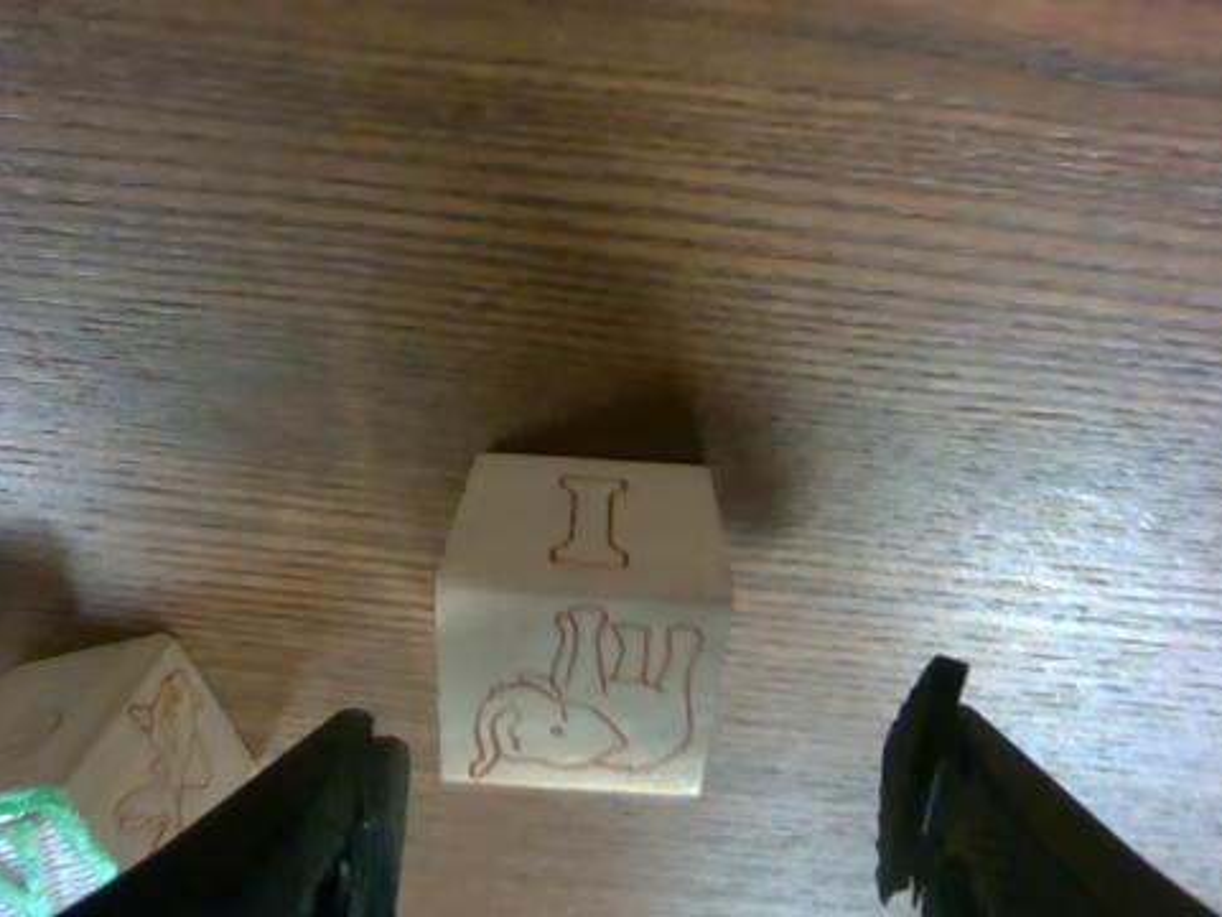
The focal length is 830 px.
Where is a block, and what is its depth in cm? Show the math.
Location: (584, 574)
Endpoints: (571, 787), (592, 462)
Span in the image = √((592 − 571)² + (787 − 462)²) = 326 px
True span ≈ 3.9 cm
Depth = focal length × true span ÷ span in the image = 830 × 3.9 ÷ 326 = 9.9 cm
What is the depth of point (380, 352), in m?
0.105
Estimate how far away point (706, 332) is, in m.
0.103
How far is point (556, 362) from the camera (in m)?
0.105
